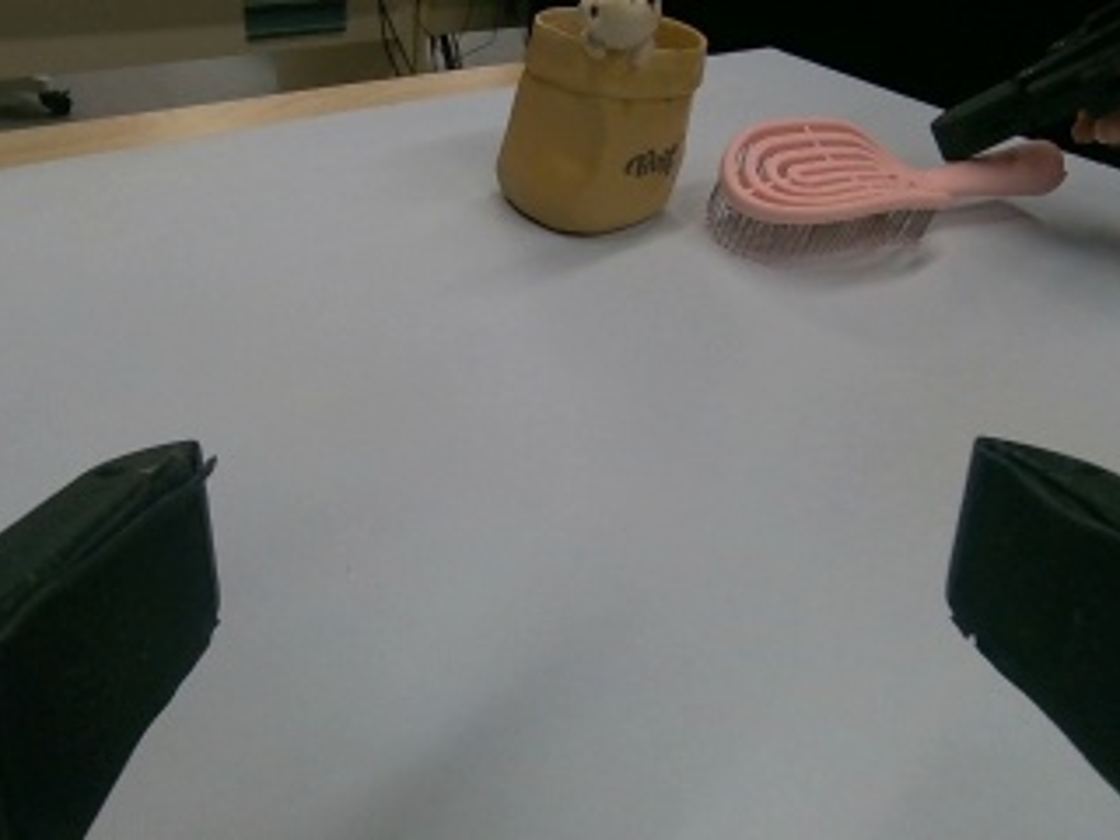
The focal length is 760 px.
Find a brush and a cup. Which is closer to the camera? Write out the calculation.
Brush: at (806, 183), depth ≈ 34.3 cm
Cup: at (600, 124), depth ≈ 30.4 cm
Comparison: 30.4 < 34.3
Answer: cup
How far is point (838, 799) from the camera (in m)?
0.154
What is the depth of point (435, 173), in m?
0.372
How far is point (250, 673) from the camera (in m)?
0.161
